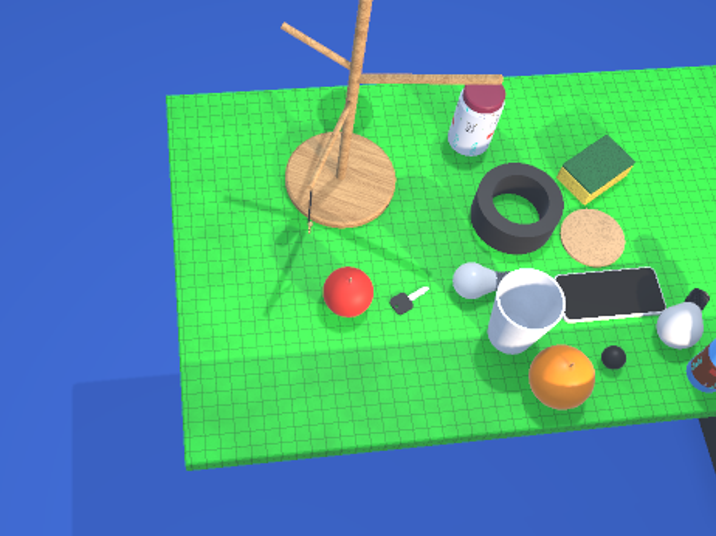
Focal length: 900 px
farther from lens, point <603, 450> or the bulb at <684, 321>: point <603, 450>
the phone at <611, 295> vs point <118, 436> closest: the phone at <611, 295>
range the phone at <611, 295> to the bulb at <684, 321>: 0.3 feet
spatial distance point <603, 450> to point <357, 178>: 3.6 feet
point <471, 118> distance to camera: 3.9 feet
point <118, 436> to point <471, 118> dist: 3.8 feet
